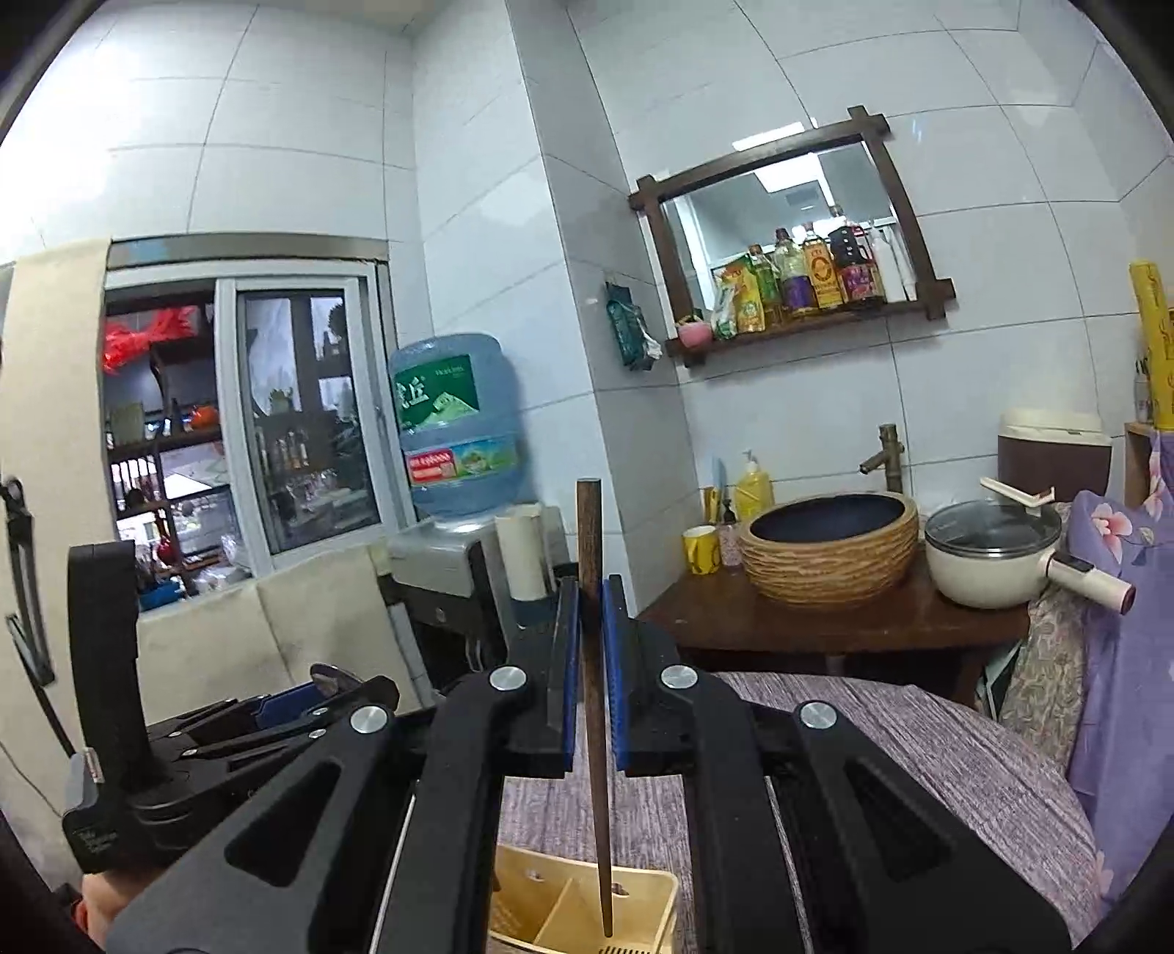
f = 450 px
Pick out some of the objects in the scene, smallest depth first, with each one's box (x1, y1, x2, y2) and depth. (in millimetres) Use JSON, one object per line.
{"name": "woven round sink basin", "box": [740, 492, 918, 608], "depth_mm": 643}
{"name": "white paper towel roll", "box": [495, 505, 548, 602], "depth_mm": 801}
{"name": "bronze faucet", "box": [859, 423, 905, 493], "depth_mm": 823}
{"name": "blue water jug", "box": [389, 333, 525, 520], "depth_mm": 856}
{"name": "pink cup", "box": [677, 321, 712, 348], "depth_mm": 1053}
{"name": "wood framed mirror", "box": [629, 106, 956, 366], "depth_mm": 1058}
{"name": "yellow mug", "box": [682, 525, 721, 575], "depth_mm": 1059}
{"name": "yellow pump bottle", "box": [734, 450, 774, 522], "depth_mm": 1063}

